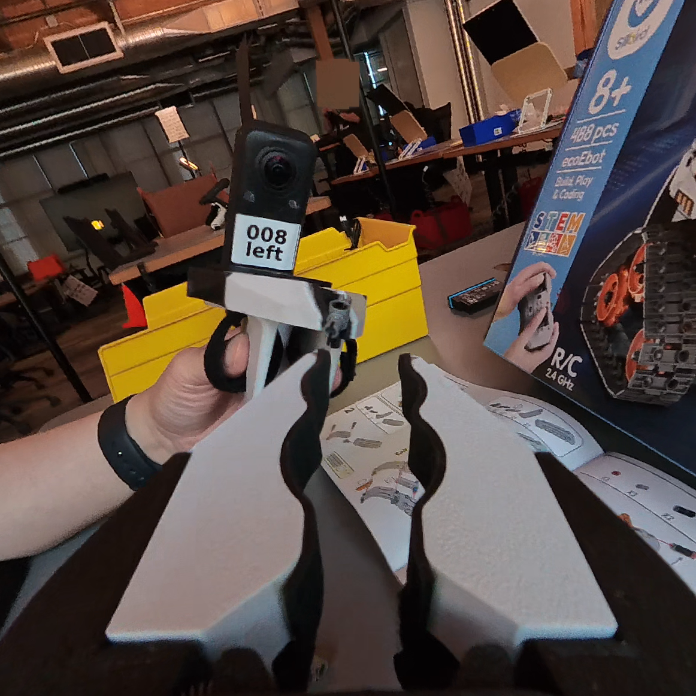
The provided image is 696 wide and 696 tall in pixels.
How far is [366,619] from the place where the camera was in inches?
7.64

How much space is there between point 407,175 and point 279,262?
3573 millimetres

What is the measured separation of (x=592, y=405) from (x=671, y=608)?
0.174 m

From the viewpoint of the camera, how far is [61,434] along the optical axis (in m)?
0.317

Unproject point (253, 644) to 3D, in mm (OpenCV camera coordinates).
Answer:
(-13, 43, 65)

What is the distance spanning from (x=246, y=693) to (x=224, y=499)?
0.112 ft

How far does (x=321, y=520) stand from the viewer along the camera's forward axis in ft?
0.868

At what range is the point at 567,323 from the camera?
9.84 inches

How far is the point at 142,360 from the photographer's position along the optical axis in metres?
0.410

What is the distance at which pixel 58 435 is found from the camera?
1.040ft

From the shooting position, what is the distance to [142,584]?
0.222 feet

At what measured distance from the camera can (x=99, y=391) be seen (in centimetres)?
338.0

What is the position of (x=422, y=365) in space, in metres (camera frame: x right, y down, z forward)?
(0.019, 0.005, 0.122)

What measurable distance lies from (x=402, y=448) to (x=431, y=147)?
151.39 inches

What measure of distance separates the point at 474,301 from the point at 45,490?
38.4 cm

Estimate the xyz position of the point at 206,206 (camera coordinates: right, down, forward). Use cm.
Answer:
(-76.7, -74.7, 278.3)

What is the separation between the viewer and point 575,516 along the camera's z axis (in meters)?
0.076
